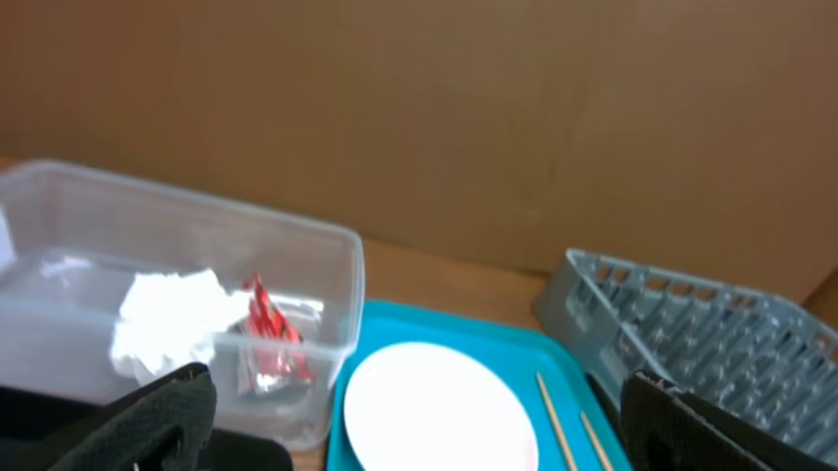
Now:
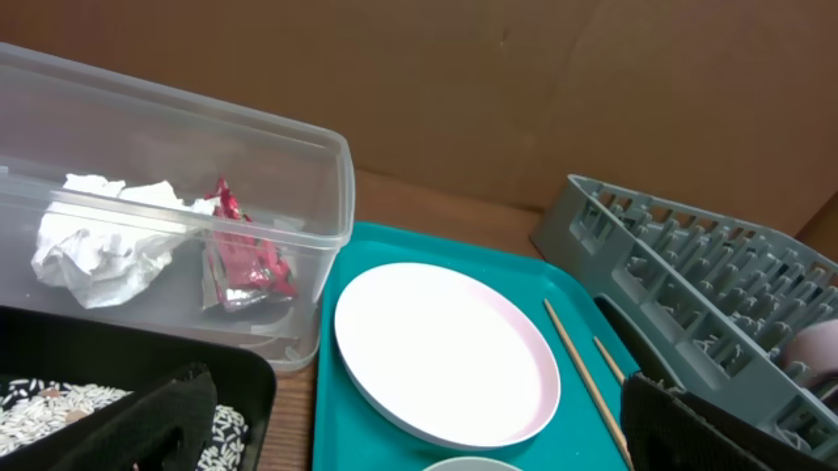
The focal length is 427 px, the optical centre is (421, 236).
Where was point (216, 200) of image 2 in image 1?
[251, 294]
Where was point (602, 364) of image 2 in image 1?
[585, 440]
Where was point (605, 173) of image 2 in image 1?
[606, 241]
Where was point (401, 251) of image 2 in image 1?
[407, 328]
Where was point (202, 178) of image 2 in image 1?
[239, 261]
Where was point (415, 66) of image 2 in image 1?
[427, 153]
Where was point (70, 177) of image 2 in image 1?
[137, 277]
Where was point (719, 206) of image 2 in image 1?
[721, 271]
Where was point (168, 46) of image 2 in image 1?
[215, 139]
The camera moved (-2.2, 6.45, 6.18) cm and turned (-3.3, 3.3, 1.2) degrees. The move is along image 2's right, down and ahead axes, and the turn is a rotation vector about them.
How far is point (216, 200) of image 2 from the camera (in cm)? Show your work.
Same point in image 1: (251, 294)
Lens distortion: small
Without the rotation = (251, 294) rotated by (3.3, -3.3, -1.2) degrees = (224, 274)
Parallax in y = 274 - 200 = 74 px
Pixels from centre = 274 - 236 = 38 px
Depth = (focal length * move down - pixels from centre * move ahead) / parallax = (427 * 6.45 - 38 * 6.18) / 74 = (2754.15 - 234.84) / 74 = 2519.31 / 74 = 34.0 cm
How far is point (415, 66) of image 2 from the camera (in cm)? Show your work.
Same point in image 1: (427, 153)
Lens distortion: small
Without the rotation = (427, 153) rotated by (3.3, -3.3, -1.2) degrees = (400, 127)
Parallax in y = 127 - 66 = 61 px
Pixels from centre = 127 - 236 = -109 px
Depth = (focal length * move down - pixels from centre * move ahead) / parallax = (427 * 6.45 - (-109) * 6.18) / 61 = (2754.15 - (-673.62)) / 61 = 3427.77 / 61 = 56.2 cm
